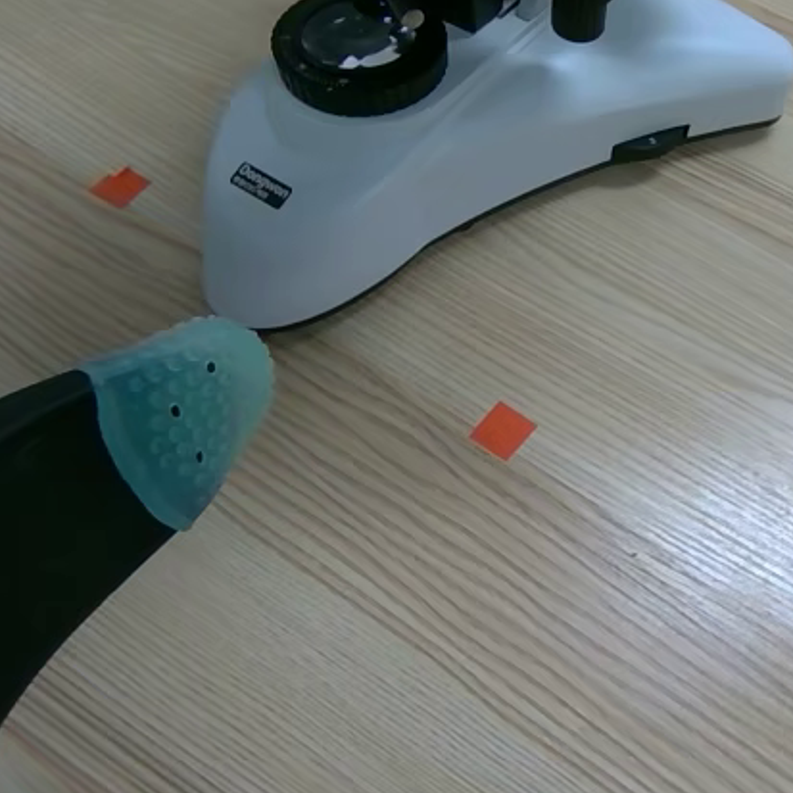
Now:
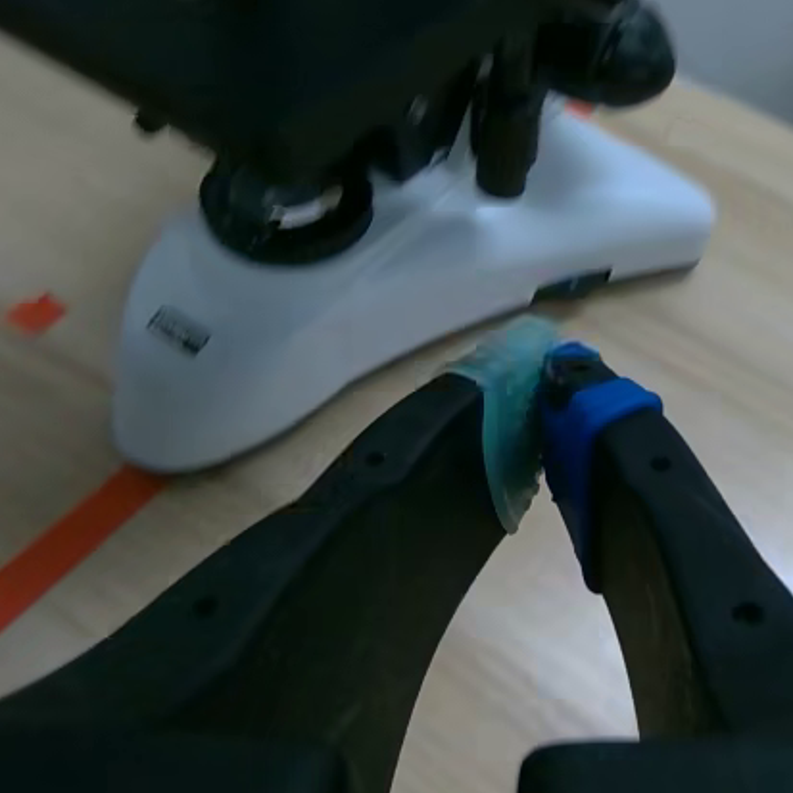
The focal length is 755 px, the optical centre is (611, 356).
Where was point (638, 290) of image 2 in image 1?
[716, 148]
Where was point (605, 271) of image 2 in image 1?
[684, 127]
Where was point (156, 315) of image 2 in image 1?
[237, 172]
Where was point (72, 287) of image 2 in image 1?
[150, 161]
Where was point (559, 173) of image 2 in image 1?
[636, 20]
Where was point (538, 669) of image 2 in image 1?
[633, 517]
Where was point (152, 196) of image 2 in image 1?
[219, 71]
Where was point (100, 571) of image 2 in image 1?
hidden
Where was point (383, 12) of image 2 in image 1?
out of view
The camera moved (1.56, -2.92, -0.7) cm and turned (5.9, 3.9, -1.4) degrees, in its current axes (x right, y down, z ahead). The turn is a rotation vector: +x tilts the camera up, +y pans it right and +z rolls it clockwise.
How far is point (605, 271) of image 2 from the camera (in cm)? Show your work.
Same point in image 1: (684, 127)
Lens distortion: small
With the camera's turn undone = (684, 127) rotated by (-5.9, -3.9, 1.4) degrees = (636, 212)
Parallax in y = 212 − 271 = -59 px
Pixels from centre = 212 − 356 = -144 px
Depth = (focal length × move down − pixels from centre × move ahead) / parallax = (755 × (-2.92) − (-144) × (-0.7)) / (-59) = (-2204.6 − 100.8) / (-59) = -2305.4 / (-59) = 39.1 cm
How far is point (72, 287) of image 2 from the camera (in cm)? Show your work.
Same point in image 1: (150, 161)
Lens distortion: too large to triangulate
Estimated depth ≈ 35.2 cm
